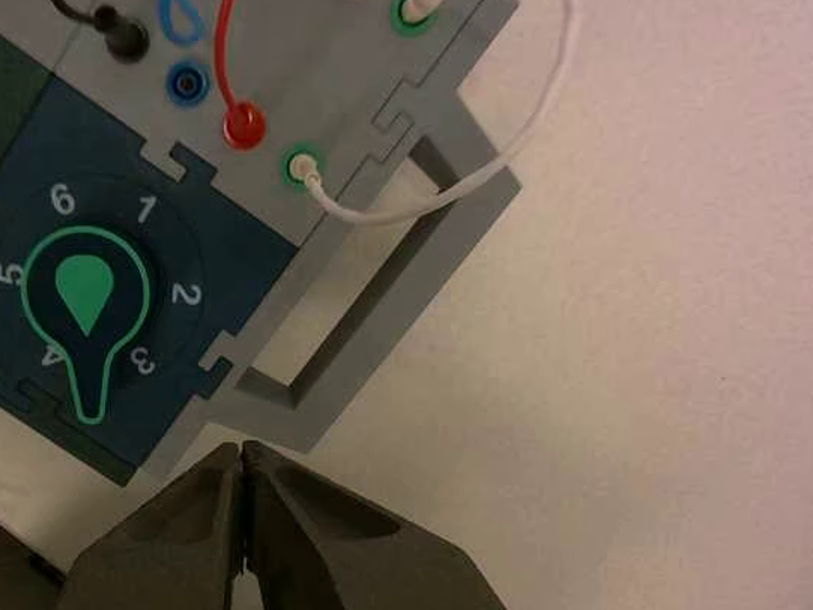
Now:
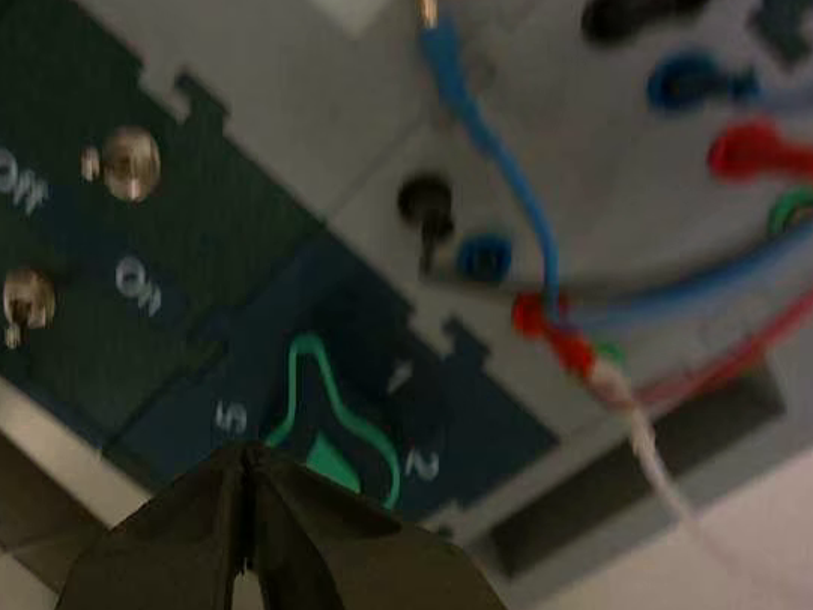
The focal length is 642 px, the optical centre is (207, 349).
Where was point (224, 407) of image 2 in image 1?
[3, 263]
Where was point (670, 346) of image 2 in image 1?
[356, 138]
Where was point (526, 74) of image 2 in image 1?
out of view
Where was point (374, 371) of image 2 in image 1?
[125, 208]
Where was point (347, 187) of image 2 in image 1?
[66, 36]
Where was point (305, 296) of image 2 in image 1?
[52, 142]
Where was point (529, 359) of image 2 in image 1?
[248, 170]
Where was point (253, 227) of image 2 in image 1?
out of view
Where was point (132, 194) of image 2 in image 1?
out of view
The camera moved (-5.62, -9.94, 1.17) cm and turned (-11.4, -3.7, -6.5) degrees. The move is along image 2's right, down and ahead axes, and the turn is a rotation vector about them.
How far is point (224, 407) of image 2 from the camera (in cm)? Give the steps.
In image 1: (3, 263)
Lens distortion: small
With the camera's turn undone = (3, 263) rotated by (11.4, 3.7, 6.5) degrees = (57, 109)
Shift in y = 109 − 407 = -298 px
Pixels from centre = 109 − 349 = -240 px
Depth = (focal length × move down − pixels from centre × move ahead) / shift = (642 × (-9.94) − (-240) × 1.17) / (-298) = (-6381.48 − (-280.8)) / (-298) = -6100.68 / (-298) = 20.5 cm
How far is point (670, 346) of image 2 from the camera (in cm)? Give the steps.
In image 1: (356, 138)
Lens distortion: small
With the camera's turn undone = (356, 138) rotated by (11.4, 3.7, 6.5) degrees = (450, 2)
Shift in y = 2 − 346 = -344 px
Pixels from centre = 2 − 349 = -347 px
Depth = (focal length × move down − pixels from centre × move ahead) / shift = (642 × (-9.94) − (-347) × 1.17) / (-344) = (-6381.48 − (-405.99)) / (-344) = -5975.49 / (-344) = 17.4 cm
